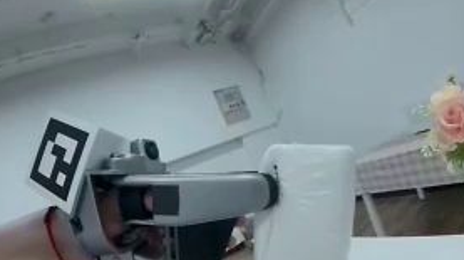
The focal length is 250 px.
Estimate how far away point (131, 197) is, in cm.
15.5
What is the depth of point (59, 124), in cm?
16.0
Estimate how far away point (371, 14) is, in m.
2.26
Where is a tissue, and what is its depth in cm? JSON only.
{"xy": [302, 239], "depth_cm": 14.4}
